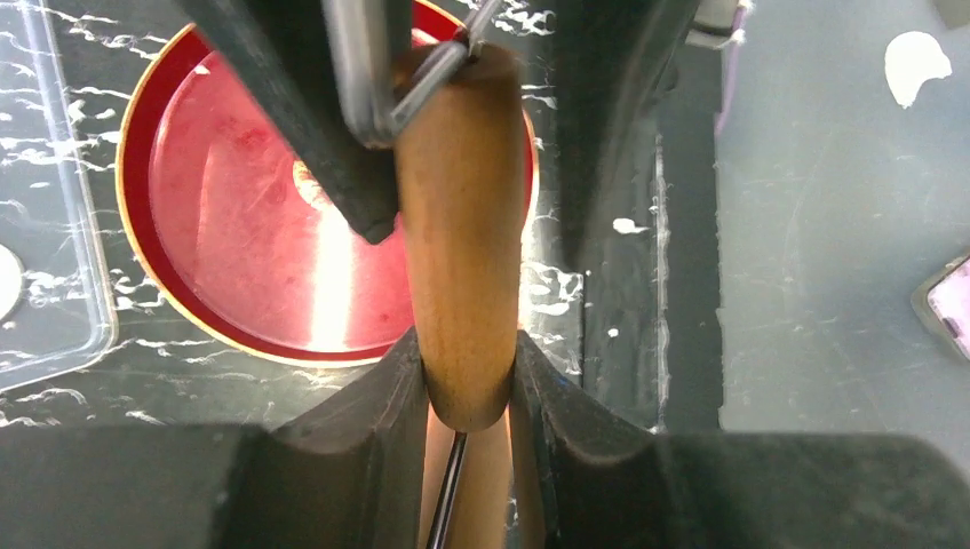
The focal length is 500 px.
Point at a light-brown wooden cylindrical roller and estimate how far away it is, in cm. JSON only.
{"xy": [459, 149], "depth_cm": 7.7}
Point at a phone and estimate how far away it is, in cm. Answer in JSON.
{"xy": [940, 297], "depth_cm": 43.2}
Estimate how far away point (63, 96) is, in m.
0.37
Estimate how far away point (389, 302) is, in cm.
37.5
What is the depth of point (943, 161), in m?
0.47
